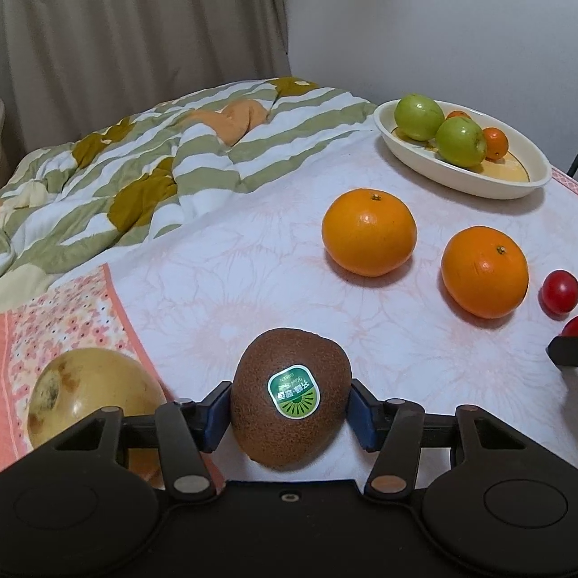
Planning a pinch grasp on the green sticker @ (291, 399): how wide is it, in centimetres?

1.8 centimeters

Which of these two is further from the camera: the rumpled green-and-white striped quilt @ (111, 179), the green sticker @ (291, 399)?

the rumpled green-and-white striped quilt

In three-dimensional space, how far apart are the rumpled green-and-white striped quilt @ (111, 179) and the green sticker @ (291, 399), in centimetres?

76.4 centimeters

